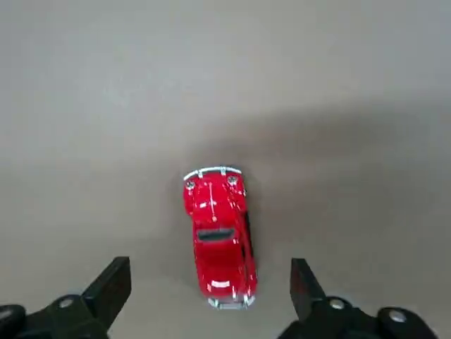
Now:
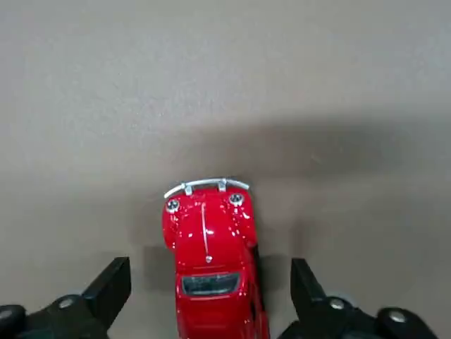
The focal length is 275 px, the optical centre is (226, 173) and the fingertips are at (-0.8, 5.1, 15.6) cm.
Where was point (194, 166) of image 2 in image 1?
[206, 150]
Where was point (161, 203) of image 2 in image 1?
[181, 183]
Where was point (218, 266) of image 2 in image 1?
[220, 224]
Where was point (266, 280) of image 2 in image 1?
[256, 232]
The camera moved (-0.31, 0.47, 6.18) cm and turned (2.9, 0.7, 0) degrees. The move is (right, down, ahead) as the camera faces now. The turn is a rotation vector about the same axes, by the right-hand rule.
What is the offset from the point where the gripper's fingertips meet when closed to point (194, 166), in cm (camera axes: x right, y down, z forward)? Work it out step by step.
Match in image 1: (206, 150)
Lens distortion: small
Without the rotation = (206, 150) rotated by (-2.9, -0.7, 0) degrees = (203, 164)
Shift in x = 203 - 194 = 9 px, too small to triangulate
Depth: about 14.6 cm
Right of the camera = (x - centre x) * depth / focal length = (194 - 226) * 14.6 / 275 = -1.7 cm
Down from the camera = (y - centre y) * depth / focal length = (166 - 173) * 14.6 / 275 = -0.4 cm
Offset = (right, down, depth) - fingertips = (-1.7, -0.4, 14.6) - (-0.8, 5.1, 15.6) = (-0.9, -5.5, -1.0) cm
Between the fingers? no
